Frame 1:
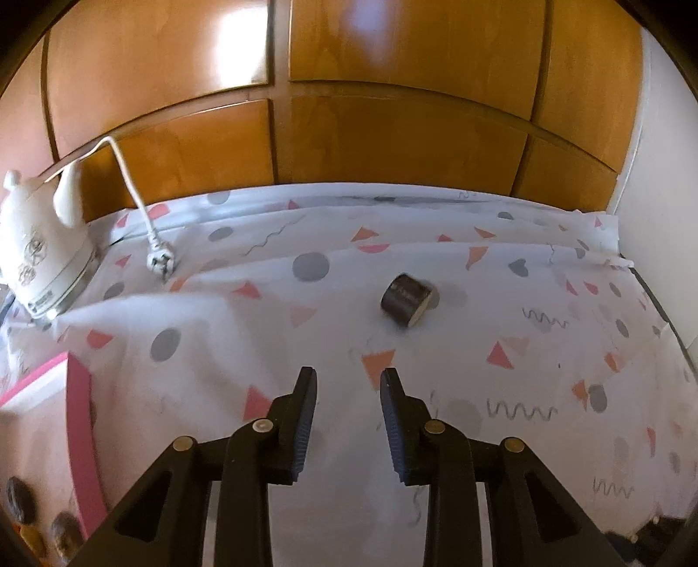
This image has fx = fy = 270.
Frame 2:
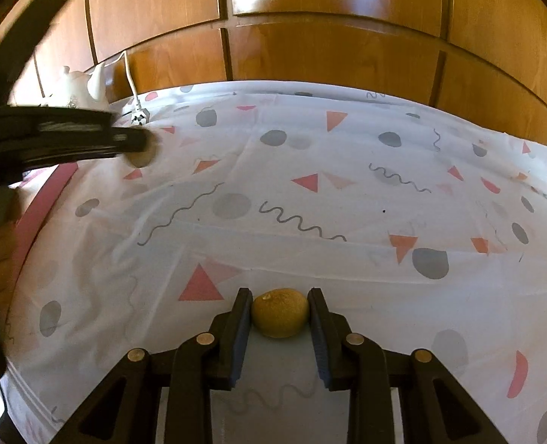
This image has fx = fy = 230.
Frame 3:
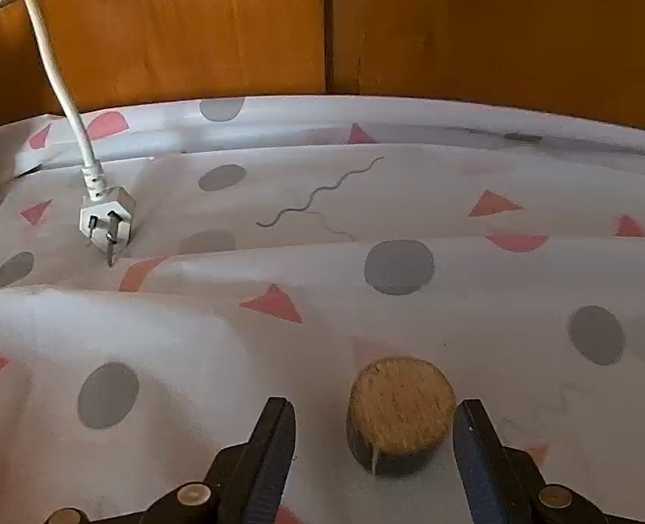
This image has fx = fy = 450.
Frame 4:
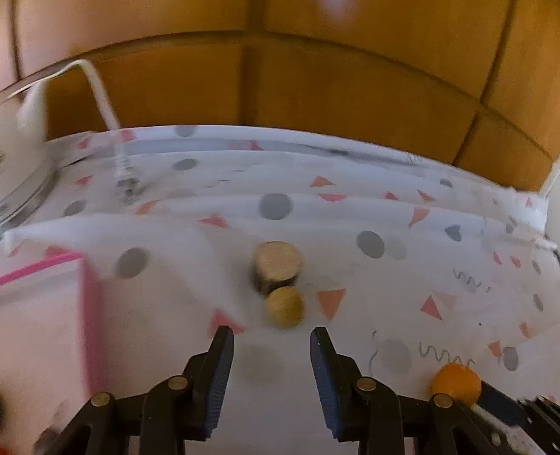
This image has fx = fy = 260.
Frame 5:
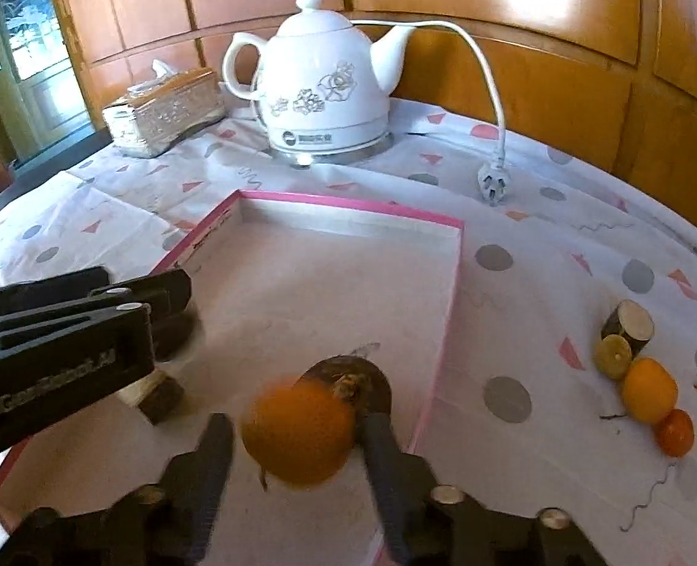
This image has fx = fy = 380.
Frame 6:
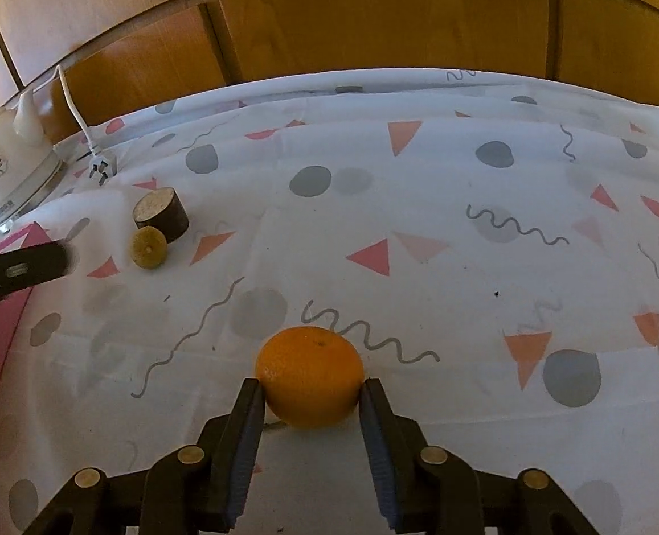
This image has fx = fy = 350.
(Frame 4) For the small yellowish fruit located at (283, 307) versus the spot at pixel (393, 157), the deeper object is the spot at pixel (393, 157).
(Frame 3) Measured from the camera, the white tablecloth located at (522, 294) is 18.9 cm away.
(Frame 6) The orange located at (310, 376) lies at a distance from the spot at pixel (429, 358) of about 6.2 cm.
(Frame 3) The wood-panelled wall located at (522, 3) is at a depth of 25.2 cm.
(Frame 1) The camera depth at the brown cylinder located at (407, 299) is 18.5 cm.
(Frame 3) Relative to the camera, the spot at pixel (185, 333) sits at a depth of 17.4 cm.
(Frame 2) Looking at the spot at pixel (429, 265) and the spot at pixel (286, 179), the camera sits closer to the spot at pixel (429, 265).
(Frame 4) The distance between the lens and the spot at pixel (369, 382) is 7.0 cm.
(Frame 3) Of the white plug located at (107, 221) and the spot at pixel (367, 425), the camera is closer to the spot at pixel (367, 425).
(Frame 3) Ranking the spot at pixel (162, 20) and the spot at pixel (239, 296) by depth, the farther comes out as the spot at pixel (162, 20).
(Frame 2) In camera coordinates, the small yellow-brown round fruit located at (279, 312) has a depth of 9.9 cm.
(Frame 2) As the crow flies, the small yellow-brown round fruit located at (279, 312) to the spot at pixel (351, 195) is 12.3 cm.
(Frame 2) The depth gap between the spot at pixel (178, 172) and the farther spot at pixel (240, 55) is 13.3 cm.
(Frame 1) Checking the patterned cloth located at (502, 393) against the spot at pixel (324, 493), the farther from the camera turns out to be the patterned cloth located at (502, 393).
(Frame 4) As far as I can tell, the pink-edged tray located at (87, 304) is 13.5 cm from the camera.
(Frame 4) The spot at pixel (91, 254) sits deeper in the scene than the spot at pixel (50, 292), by 3.5 cm.
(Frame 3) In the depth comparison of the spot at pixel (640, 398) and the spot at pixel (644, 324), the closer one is the spot at pixel (640, 398).
